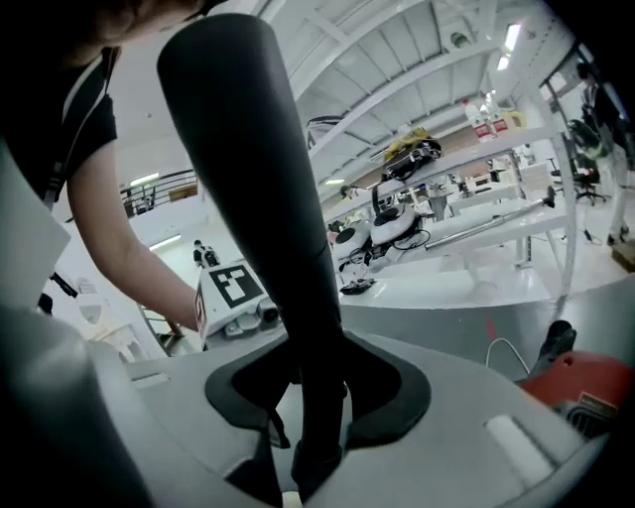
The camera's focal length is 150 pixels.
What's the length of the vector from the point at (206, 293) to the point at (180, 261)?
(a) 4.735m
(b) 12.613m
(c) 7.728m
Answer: (a)
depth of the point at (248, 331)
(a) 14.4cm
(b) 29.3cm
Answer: (a)
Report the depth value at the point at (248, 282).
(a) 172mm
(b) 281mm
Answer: (a)
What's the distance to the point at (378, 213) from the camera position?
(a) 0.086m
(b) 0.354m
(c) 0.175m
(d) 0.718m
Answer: (d)
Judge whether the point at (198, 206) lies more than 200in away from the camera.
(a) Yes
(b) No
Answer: (b)
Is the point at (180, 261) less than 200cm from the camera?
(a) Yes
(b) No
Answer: (b)
